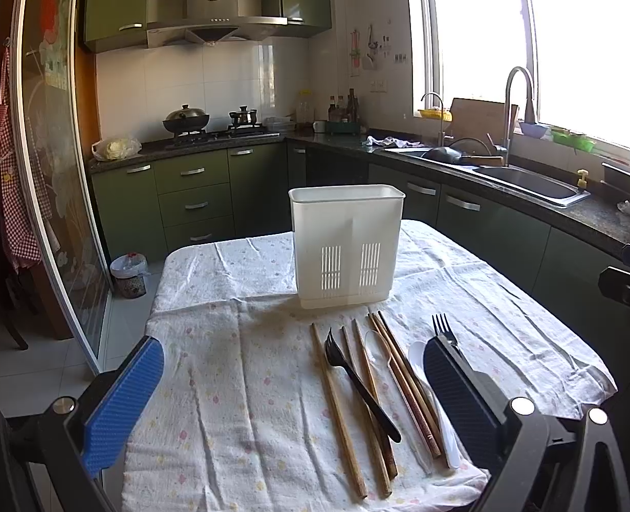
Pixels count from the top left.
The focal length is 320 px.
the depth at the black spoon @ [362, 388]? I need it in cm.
about 30.2 cm
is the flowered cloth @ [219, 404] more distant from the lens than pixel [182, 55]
no
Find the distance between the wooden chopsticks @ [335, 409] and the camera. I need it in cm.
about 28.4 cm
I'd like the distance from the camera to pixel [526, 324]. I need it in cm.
about 38.3 cm
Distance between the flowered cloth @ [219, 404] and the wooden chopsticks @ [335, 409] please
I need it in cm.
about 11.8 cm
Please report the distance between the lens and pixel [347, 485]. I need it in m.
about 0.212 m
